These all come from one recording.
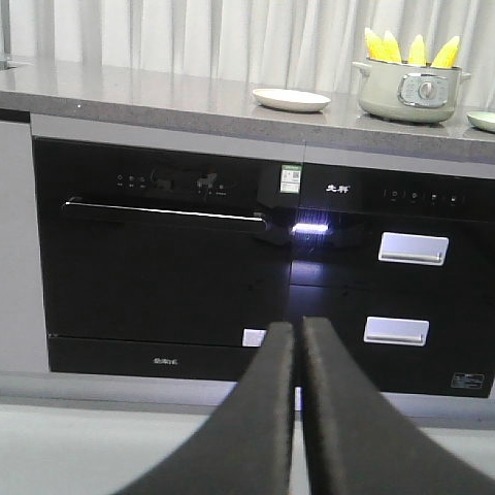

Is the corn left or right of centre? Right.
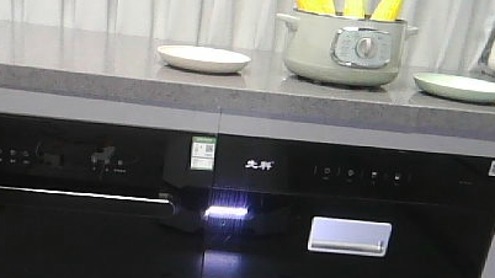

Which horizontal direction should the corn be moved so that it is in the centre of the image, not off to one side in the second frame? Left.
